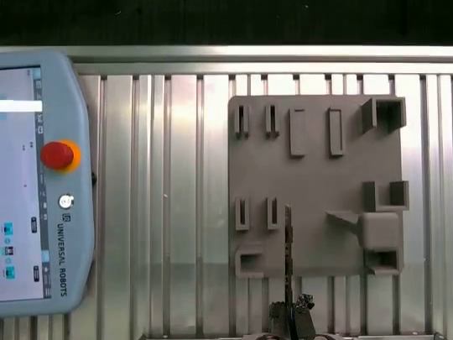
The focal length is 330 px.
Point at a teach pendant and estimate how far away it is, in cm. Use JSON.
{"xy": [38, 183], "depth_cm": 36.7}
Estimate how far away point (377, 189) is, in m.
0.362
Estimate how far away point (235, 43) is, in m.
1.217
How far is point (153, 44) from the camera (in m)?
1.215
